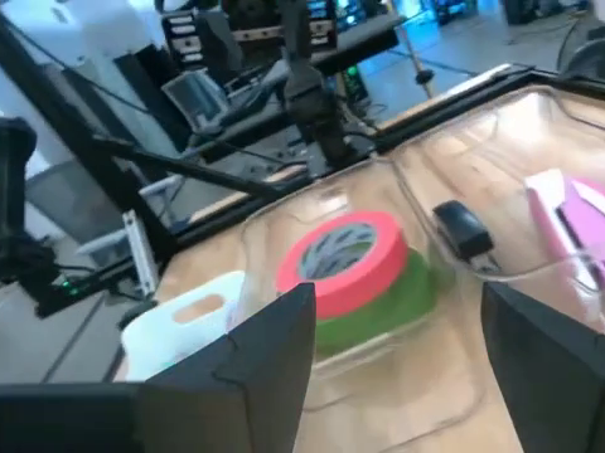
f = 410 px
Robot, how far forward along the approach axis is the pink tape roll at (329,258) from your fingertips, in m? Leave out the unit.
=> 0.264
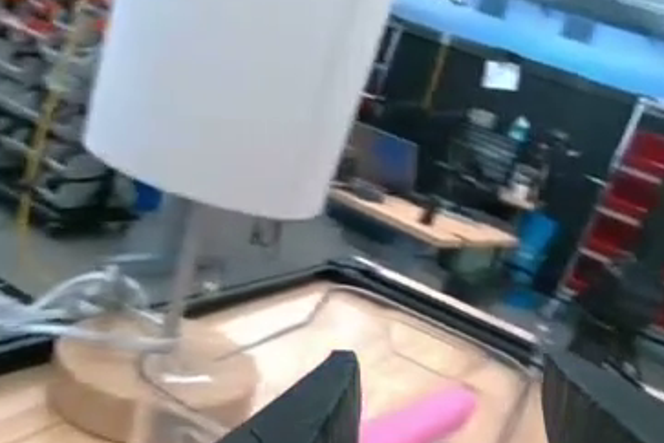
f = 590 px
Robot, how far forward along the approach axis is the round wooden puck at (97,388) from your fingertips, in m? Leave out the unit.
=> 0.233
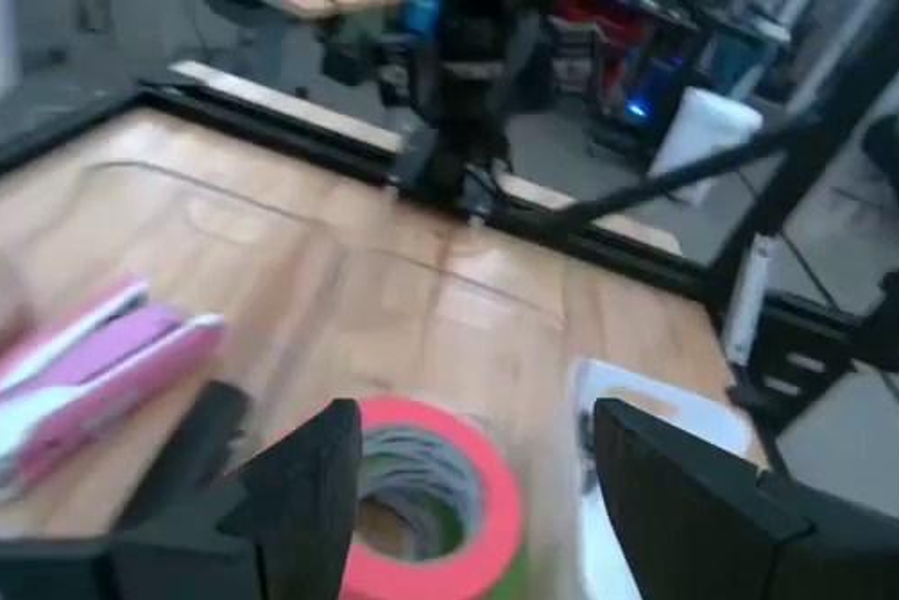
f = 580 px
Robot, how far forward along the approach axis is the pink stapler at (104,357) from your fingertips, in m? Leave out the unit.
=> 0.237
